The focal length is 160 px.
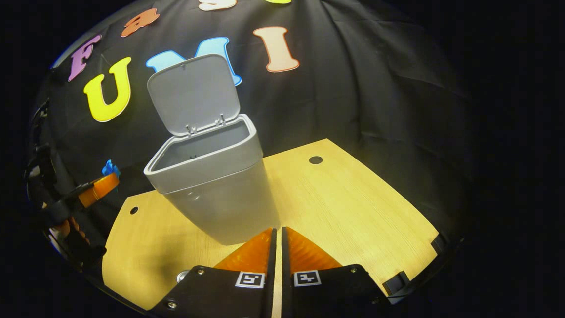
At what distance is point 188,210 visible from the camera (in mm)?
230

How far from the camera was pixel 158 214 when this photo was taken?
421mm

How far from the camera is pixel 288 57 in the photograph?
59.0 centimetres

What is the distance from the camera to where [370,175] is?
50.1 cm

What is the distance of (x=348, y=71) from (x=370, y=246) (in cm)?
89.3

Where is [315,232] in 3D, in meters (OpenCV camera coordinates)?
(0.083, 0.205, 0.345)

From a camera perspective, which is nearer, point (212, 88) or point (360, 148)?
point (212, 88)

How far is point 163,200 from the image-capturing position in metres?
0.489

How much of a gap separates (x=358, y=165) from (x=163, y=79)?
2.282ft

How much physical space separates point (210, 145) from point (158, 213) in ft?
1.311

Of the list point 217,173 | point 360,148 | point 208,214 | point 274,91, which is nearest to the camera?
point 217,173

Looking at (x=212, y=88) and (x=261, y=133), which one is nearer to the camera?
(x=212, y=88)

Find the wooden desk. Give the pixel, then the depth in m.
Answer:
[351, 213], 0.379 m

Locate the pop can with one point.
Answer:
[181, 275]

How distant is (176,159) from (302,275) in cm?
38.2

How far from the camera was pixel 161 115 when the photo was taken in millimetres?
289

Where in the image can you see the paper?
(110, 168)

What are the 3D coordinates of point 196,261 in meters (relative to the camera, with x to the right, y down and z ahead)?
(-0.217, 0.295, 0.272)

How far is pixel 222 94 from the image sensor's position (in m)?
0.329

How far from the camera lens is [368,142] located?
2.637 ft

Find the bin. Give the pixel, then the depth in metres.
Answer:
(213, 192), 0.227 metres
